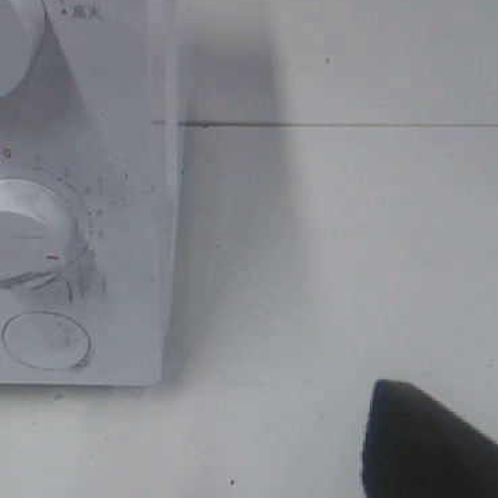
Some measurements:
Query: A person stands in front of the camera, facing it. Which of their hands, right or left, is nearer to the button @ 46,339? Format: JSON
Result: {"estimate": "right"}
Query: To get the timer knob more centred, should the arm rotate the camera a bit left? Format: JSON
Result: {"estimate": "yes"}
